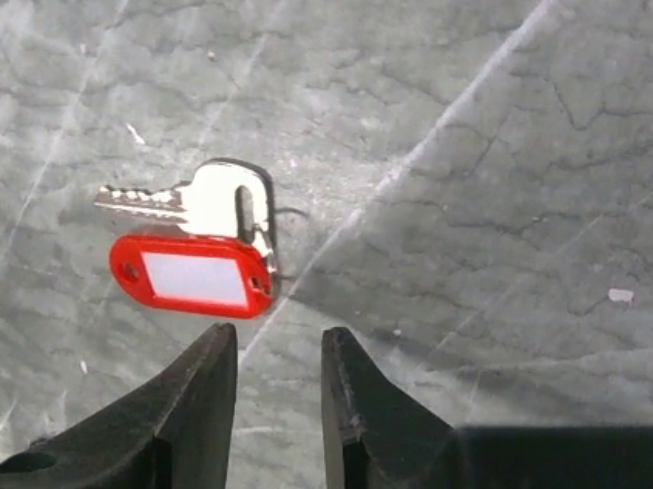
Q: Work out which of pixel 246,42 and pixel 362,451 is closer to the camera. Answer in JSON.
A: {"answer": "pixel 362,451"}
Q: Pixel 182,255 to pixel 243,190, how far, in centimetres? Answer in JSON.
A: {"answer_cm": 2.6}
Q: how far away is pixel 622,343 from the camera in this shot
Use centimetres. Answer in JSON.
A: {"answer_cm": 13.6}
